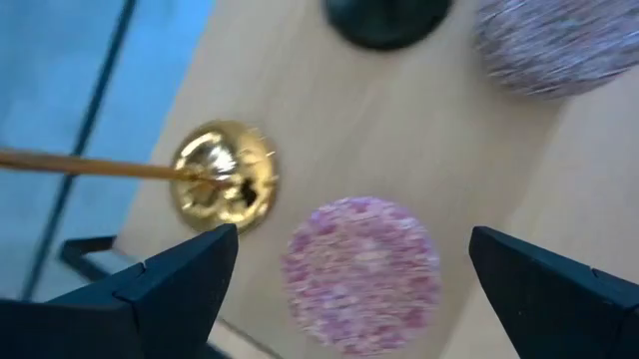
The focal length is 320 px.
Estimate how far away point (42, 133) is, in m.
1.554
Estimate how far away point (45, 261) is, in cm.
152.0
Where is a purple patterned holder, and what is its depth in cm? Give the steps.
Location: (360, 260)
Edge pixels: (284, 282), (438, 270)
Apparent span = sqrt((438 - 284)^2 + (282 - 270)^2) = 154 px
Physical span: about 5.8 cm
Depth = focal length * physical span / apparent span = 320 * 5.8 / 154 = 12.1 cm
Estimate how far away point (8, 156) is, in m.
0.083
